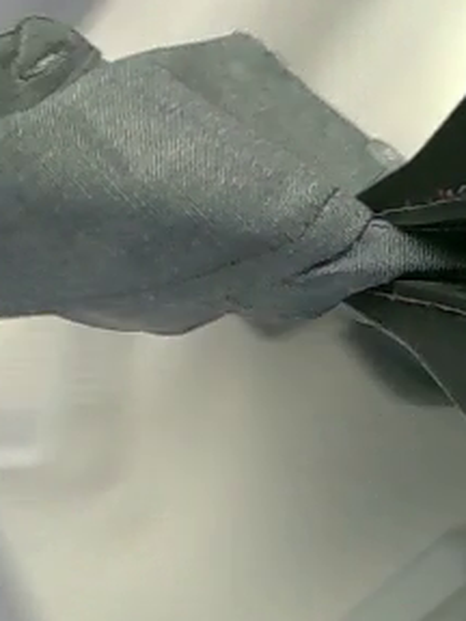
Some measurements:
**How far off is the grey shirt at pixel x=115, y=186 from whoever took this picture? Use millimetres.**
111 mm

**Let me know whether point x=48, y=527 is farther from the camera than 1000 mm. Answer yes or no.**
no

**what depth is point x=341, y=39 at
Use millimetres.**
674 mm

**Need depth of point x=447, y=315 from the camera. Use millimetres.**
94 mm

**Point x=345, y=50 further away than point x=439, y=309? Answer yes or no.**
yes

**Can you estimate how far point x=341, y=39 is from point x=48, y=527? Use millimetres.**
505 mm

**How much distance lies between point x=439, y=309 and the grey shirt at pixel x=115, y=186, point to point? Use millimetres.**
45 mm

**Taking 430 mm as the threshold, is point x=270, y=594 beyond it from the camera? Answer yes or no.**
yes

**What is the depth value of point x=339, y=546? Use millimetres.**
622 mm

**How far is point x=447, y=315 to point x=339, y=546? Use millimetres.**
558 mm

